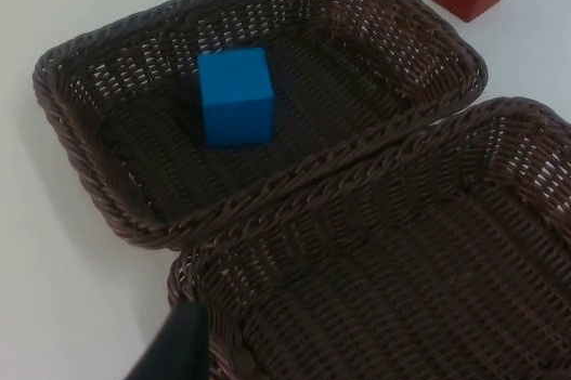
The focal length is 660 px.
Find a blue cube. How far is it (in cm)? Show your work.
Position in the image: (235, 78)
Edge pixels: (232, 50), (241, 144)
Apparent size = √((241 - 232)² + (144 - 50)²) = 94 px
Actual size ≈ 6.9 cm
Depth = focal length × actual size / apparent size = 660 × 6.9 / 94 = 48.4 cm
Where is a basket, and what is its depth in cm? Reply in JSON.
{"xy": [367, 65], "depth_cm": 55.1}
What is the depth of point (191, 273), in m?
0.392
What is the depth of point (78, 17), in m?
0.609
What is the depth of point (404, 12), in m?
0.521
